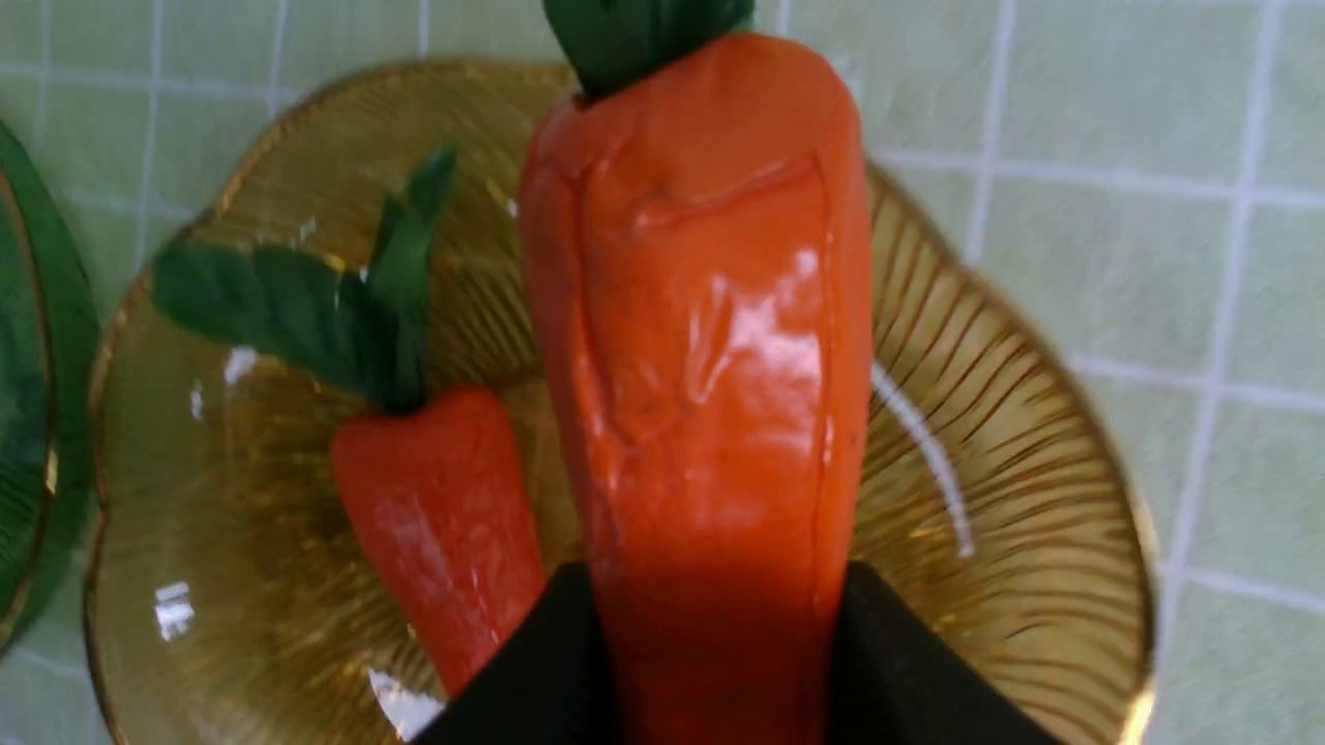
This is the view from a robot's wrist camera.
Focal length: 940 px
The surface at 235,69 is zero centimetres above the table.
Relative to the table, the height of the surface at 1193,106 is zero centimetres.
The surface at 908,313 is two centimetres above the table.
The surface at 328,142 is four centimetres above the table.
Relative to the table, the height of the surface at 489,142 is three centimetres.
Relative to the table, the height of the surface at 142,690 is three centimetres.
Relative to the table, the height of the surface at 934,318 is two centimetres.
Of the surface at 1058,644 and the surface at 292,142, the surface at 1058,644 is lower.
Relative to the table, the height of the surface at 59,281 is three centimetres.
